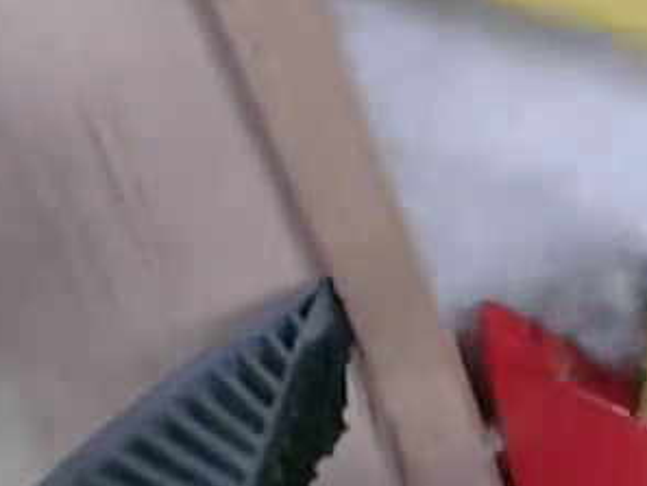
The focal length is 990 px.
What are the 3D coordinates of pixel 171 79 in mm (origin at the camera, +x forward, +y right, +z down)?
(103, -16, -17)

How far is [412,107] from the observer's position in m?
0.101

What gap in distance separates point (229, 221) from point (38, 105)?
2.4 cm

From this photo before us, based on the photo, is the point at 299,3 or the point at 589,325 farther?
the point at 589,325

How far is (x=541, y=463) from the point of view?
115 millimetres

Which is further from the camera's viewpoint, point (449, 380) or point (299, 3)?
point (449, 380)

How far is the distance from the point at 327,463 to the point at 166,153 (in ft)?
0.152

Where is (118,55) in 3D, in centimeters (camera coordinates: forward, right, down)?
(10.1, -2.1, -1.9)

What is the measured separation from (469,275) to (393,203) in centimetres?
1.6

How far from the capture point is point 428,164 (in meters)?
0.104

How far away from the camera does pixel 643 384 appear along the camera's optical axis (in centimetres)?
11.5

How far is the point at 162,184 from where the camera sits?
0.359 feet

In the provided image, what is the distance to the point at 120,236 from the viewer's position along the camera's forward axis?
0.113 meters

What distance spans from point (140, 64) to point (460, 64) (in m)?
0.033

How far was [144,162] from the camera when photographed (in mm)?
108

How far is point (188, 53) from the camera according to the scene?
10.1 cm
